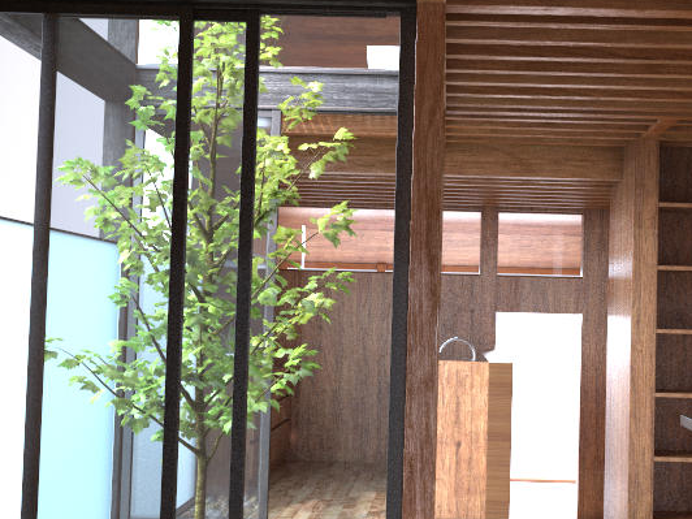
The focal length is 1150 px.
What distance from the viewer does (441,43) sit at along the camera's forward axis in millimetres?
4002

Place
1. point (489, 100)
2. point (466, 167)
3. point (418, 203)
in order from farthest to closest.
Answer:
point (466, 167)
point (489, 100)
point (418, 203)

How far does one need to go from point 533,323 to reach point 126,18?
7.95 meters

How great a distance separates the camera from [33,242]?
13.5ft

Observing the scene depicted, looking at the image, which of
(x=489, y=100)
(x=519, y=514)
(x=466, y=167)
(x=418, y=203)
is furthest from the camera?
(x=519, y=514)

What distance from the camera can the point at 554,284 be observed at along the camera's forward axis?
930cm

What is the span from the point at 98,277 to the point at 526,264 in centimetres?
578

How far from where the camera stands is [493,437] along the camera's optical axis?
6827 mm

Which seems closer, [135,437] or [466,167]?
[135,437]

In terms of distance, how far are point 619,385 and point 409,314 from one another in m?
3.55

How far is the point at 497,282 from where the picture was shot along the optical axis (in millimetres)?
9339

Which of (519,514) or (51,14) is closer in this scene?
(51,14)

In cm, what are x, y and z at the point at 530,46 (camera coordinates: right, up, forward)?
(77, 89, 477)

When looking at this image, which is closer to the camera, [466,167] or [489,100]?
[489,100]

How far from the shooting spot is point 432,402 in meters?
3.95

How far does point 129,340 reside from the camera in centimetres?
408

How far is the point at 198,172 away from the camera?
13.6ft

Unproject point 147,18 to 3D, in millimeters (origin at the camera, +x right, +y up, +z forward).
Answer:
(-696, 849, 4134)

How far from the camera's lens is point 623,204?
282 inches

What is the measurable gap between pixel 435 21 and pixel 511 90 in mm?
1669

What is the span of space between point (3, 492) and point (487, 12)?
238cm

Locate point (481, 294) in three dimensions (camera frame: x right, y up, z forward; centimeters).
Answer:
(111, -29, 934)

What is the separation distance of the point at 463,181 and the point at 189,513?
13.9 feet
